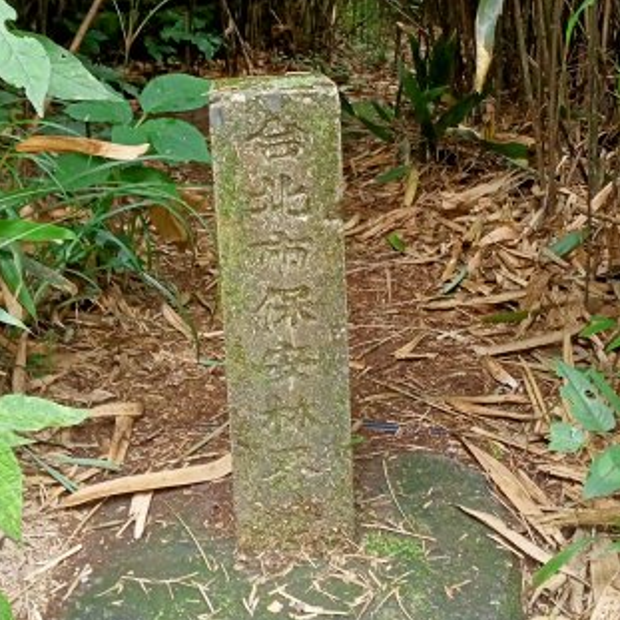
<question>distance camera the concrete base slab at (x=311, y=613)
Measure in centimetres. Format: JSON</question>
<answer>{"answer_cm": 186.5}</answer>
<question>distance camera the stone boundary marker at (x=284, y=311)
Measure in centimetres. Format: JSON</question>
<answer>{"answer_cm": 185.3}</answer>
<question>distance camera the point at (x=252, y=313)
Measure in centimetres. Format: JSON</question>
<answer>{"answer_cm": 185.4}</answer>
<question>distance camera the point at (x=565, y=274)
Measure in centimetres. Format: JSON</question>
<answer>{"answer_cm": 243.2}</answer>
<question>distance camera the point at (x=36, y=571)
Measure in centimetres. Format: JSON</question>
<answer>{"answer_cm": 194.5}</answer>
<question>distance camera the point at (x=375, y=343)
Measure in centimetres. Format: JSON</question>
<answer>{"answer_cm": 238.1}</answer>
